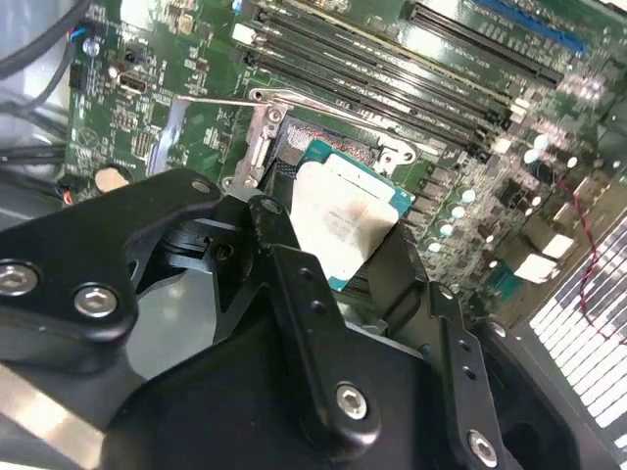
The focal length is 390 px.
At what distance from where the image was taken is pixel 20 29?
0.21m

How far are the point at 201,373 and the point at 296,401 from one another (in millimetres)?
17

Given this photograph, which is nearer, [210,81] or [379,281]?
[379,281]

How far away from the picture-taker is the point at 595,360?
0.21m

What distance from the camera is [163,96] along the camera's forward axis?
0.21m

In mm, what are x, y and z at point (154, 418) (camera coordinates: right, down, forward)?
(-23, 27, 56)

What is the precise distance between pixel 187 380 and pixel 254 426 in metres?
0.01

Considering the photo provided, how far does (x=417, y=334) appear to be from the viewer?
0.11 m

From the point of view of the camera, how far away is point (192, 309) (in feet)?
0.77

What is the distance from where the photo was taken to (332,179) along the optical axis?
14.4 centimetres

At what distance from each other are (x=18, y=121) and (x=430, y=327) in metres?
0.27

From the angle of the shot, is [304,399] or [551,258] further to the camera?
[551,258]

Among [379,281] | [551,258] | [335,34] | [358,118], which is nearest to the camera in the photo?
[379,281]

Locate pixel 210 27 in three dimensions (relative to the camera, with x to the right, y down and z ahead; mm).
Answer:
(-52, -105, 197)

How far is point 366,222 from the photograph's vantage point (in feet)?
0.50

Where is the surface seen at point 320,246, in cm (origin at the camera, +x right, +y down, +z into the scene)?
(0.4, 0.6, 15.7)

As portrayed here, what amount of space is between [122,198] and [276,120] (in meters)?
0.14

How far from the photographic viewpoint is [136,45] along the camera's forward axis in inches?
7.88

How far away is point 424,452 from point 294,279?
0.04 meters

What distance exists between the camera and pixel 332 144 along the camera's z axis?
0.23 metres

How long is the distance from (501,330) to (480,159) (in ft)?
0.44

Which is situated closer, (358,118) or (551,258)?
(358,118)

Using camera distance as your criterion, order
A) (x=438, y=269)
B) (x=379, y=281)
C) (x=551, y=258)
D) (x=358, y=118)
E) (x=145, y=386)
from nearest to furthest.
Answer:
(x=145, y=386) → (x=379, y=281) → (x=358, y=118) → (x=551, y=258) → (x=438, y=269)
